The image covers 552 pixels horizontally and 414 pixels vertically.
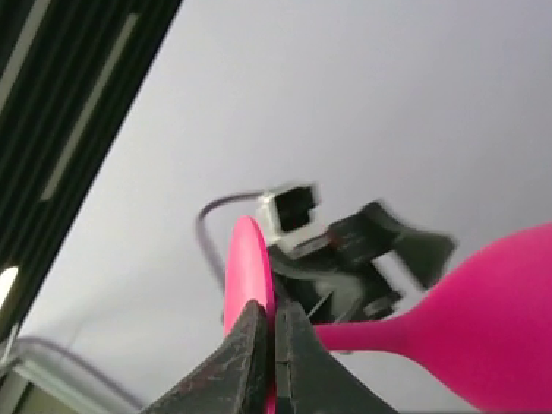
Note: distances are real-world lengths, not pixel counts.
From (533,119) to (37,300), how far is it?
33.24 inches

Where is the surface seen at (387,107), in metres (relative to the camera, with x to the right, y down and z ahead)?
(0.157, -0.140, 0.813)

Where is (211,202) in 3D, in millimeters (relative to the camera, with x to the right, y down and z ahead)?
(-98, -6, 889)

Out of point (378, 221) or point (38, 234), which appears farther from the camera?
point (38, 234)

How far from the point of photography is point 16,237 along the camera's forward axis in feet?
10.759

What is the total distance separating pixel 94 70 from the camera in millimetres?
3042

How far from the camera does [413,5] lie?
0.785m

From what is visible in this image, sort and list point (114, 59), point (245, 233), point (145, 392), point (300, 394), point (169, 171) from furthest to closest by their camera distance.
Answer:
1. point (114, 59)
2. point (145, 392)
3. point (169, 171)
4. point (245, 233)
5. point (300, 394)

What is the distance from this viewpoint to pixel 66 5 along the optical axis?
256.2 centimetres

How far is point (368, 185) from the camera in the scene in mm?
835

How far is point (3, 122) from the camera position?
2.628 metres

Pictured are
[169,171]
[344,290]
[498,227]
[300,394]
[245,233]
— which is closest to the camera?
[300,394]

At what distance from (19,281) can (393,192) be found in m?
3.333

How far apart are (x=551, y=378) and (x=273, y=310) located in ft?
0.298

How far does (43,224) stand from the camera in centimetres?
346.5

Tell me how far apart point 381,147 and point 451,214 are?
0.139m

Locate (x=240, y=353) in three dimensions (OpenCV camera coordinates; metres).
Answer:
(-0.006, 0.026, 0.103)

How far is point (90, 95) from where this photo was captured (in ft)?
10.280

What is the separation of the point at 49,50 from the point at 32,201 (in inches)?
37.08

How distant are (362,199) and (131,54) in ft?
9.048

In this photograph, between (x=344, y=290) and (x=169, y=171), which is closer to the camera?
(x=344, y=290)

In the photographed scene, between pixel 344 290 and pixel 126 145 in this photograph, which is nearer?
pixel 344 290

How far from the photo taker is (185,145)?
0.888m
